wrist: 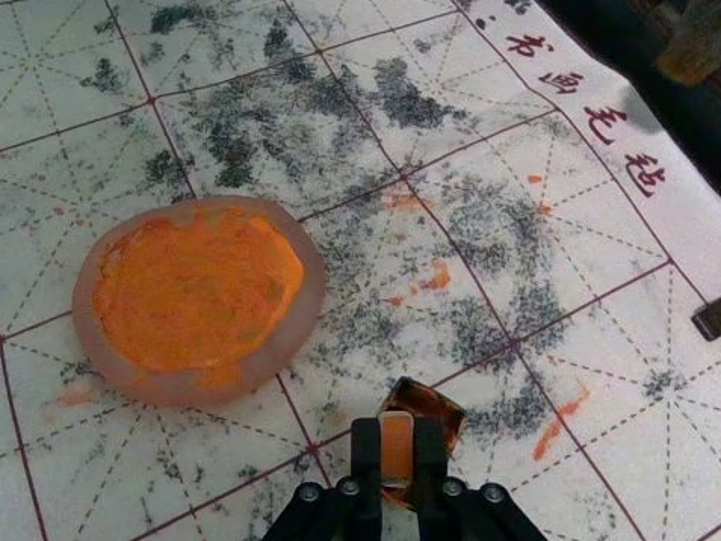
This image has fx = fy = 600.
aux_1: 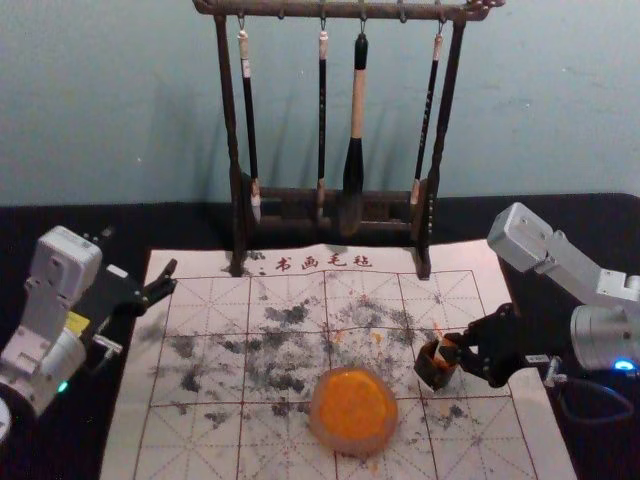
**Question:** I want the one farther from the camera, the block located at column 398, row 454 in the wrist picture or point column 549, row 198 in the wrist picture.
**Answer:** point column 549, row 198 in the wrist picture

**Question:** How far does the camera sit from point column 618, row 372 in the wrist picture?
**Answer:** 26.4cm

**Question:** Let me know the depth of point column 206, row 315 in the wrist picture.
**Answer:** 24.0cm

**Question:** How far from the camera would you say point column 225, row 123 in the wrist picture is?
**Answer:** 31.2cm

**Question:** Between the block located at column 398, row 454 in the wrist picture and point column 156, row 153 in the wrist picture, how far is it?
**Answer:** 21.1cm

